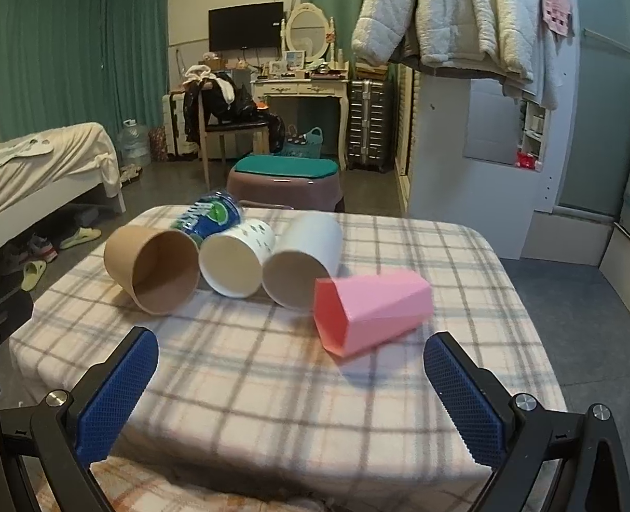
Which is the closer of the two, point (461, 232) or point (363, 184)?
point (461, 232)

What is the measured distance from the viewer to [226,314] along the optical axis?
31.0 cm

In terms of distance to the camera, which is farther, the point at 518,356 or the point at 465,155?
the point at 465,155

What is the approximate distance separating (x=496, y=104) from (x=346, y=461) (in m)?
1.50

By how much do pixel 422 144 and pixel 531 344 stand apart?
1.06m

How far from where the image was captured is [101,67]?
102.62 inches

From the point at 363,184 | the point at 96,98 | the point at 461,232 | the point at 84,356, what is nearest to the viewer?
the point at 84,356

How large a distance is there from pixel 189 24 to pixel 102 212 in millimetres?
2091

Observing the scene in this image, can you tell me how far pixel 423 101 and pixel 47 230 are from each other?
6.849ft

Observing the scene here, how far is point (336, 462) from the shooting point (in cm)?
18.4

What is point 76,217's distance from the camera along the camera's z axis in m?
1.54

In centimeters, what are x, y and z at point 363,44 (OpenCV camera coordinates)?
(15.8, -63.6, 81.4)

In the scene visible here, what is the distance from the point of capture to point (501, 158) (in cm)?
119.8

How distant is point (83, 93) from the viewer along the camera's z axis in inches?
97.35

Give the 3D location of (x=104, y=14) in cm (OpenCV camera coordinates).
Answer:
(-239.6, -277.9, 229.2)

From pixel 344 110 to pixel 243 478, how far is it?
2.36 m

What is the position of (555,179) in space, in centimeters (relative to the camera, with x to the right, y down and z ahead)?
(111.6, -32.9, 113.9)

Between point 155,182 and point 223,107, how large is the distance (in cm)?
93.0

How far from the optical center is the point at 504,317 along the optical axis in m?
0.30

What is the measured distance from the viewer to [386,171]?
2444mm

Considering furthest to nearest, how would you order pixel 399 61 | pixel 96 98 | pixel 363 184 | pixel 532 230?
pixel 96 98
pixel 363 184
pixel 532 230
pixel 399 61

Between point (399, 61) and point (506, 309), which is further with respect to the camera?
point (399, 61)

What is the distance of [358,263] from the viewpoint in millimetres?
396
